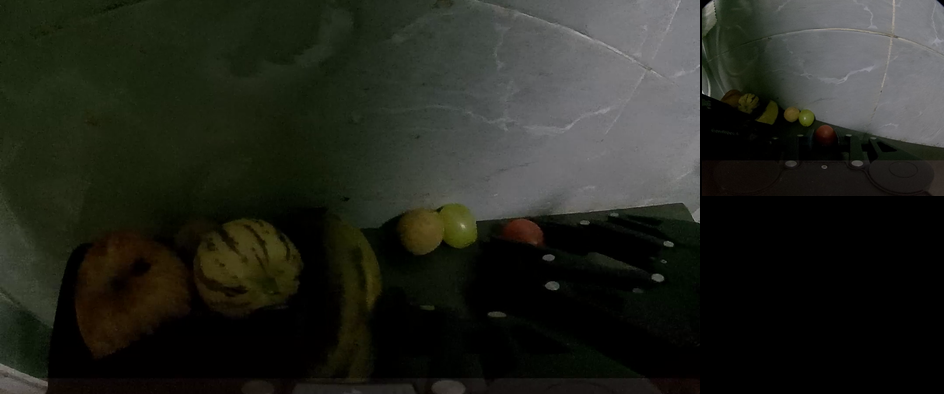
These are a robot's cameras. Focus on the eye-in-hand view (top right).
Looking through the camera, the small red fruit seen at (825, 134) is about 4.9 in away.
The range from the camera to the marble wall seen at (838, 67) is 4.6 in.
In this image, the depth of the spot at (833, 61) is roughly 4.5 in.
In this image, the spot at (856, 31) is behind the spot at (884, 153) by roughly 0.8 in.
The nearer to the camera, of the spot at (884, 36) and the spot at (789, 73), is the spot at (884, 36).
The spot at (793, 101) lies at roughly 7.3 in from the camera.
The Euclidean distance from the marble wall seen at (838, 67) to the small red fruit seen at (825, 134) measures 2.9 in.
